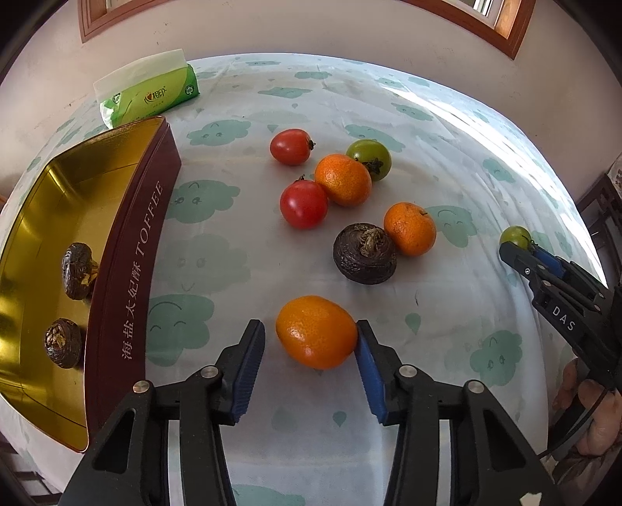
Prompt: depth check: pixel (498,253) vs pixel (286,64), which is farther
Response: pixel (286,64)

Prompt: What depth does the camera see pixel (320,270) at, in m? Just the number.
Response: 0.15

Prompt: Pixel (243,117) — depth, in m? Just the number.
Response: 0.22

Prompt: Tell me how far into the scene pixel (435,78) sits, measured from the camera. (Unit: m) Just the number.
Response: 0.54

